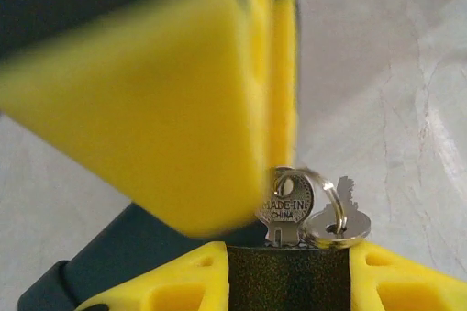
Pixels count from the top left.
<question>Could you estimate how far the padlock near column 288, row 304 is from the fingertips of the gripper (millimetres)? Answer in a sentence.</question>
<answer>From the fingertips, the distance to the padlock near column 288, row 304 comes to 14 millimetres.</answer>
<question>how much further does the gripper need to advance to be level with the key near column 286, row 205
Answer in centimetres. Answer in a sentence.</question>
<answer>The forward offset of the key near column 286, row 205 from the gripper's fingertips along the approach axis is 0.6 centimetres.</answer>
